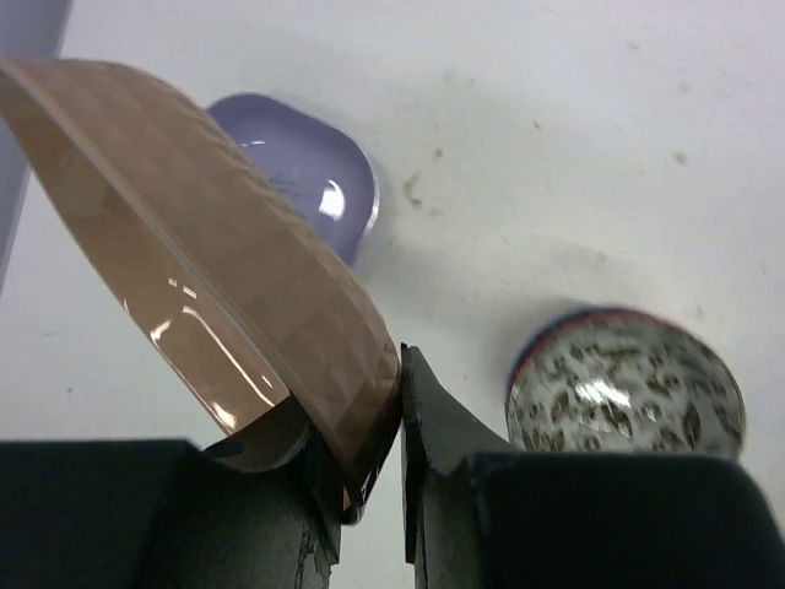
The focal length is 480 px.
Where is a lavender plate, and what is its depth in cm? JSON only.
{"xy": [309, 160], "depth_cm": 34.4}
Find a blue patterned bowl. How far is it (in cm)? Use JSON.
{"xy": [664, 395], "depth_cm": 27.2}
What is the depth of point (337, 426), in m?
0.09
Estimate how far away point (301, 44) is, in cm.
34.5
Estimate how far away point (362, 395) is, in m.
0.10
